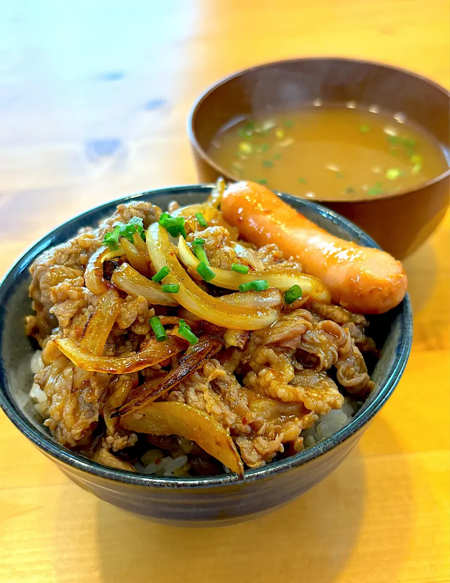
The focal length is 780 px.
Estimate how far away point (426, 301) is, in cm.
36.5
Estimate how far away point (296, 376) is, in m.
0.25
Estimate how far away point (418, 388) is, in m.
0.33
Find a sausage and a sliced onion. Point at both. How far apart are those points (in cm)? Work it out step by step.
Sausage: pixel (318, 250), depth ≈ 28.0 cm
Sliced onion: pixel (269, 276), depth ≈ 26.2 cm
Offset across the image ≈ 2.1 cm
Depth offset = 28.0 - 26.2 = 1.8 cm
Total distance = √(offset across the image² + depth offset²) = √(2.1² + 1.8²) = 2.8 cm
